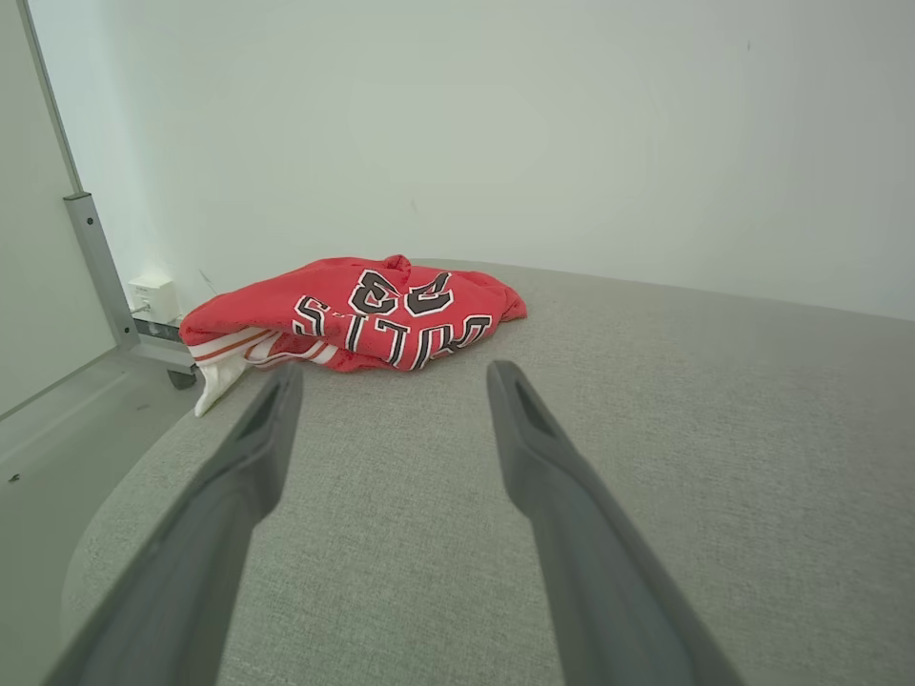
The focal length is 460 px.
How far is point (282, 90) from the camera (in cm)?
70.9
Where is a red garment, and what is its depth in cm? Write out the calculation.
Position in the image: (353, 312)
Edges: (187, 316), (525, 310)
Size in the image = sqrt((525 - 187)^2 + (316 - 310)^2) = 338 px
Physical size ≈ 27.7 cm
Distance = focal length * physical size / size in the image = 460 * 27.7 / 338 = 37.7 cm
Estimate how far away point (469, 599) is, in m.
0.217
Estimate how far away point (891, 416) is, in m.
0.284
